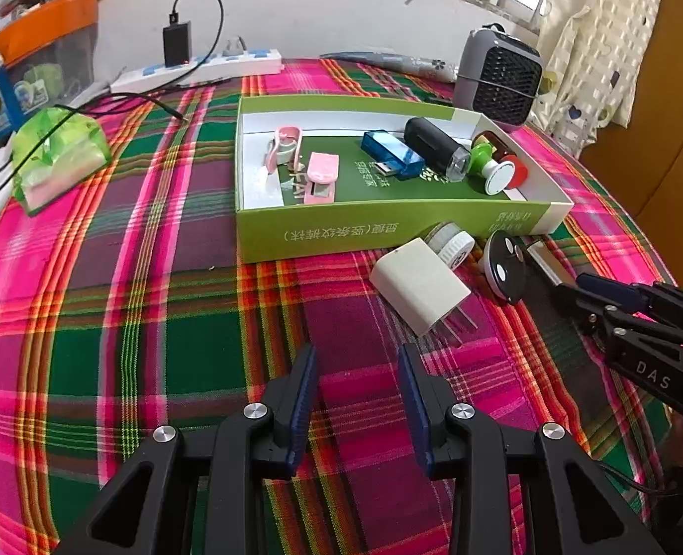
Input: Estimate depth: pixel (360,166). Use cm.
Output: About 21.7 centimetres.
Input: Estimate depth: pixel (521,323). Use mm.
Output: About 153 millimetres.
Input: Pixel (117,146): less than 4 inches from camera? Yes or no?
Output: No.
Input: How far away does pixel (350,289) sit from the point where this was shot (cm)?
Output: About 15.1 centimetres.
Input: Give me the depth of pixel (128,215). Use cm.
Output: About 16.4 centimetres.
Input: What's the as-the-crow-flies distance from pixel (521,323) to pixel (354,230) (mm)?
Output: About 109 millimetres.
